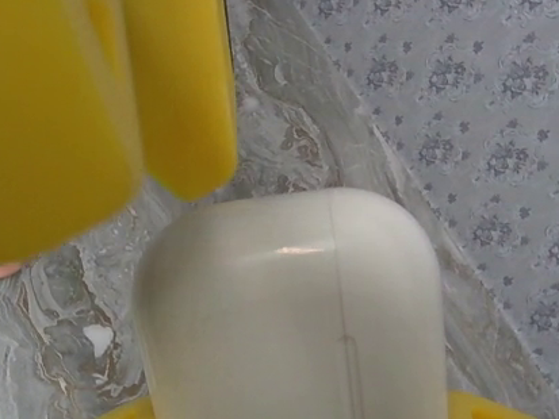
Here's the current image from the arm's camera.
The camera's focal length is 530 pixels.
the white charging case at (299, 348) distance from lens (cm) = 6
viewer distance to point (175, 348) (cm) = 7
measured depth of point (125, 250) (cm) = 39
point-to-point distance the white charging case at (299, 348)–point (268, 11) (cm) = 64
